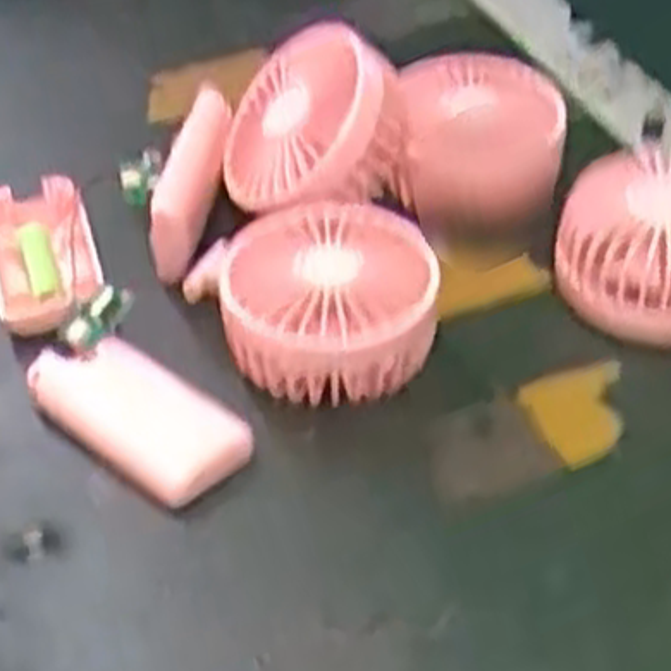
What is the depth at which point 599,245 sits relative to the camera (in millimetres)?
566

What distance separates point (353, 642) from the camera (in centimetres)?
44.6

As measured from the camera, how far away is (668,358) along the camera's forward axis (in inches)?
22.03

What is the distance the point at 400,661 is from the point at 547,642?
2.02 inches

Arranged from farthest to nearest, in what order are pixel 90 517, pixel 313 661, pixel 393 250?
pixel 393 250
pixel 90 517
pixel 313 661

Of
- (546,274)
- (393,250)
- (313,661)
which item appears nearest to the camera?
(313,661)

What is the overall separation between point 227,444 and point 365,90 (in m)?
0.185

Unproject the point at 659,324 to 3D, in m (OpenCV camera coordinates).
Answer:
(0.137, -0.005, 0.560)

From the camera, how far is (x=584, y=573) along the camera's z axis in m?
0.470

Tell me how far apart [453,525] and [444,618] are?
4.4cm

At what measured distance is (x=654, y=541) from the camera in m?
0.478

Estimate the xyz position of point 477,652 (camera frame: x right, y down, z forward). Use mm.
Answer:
(48, 107, 440)

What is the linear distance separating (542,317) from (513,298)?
0.79 inches

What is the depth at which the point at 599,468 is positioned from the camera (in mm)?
507

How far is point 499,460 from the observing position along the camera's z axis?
1.688 feet

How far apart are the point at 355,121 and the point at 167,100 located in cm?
17.5

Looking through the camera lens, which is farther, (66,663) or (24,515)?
(24,515)

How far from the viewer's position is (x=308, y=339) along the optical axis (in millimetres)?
512

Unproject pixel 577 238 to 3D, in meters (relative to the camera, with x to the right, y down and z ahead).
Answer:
(0.105, -0.042, 0.580)

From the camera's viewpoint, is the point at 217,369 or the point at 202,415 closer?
the point at 202,415

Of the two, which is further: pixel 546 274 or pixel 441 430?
pixel 546 274

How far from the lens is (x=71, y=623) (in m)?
0.453

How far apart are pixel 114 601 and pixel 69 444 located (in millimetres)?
90
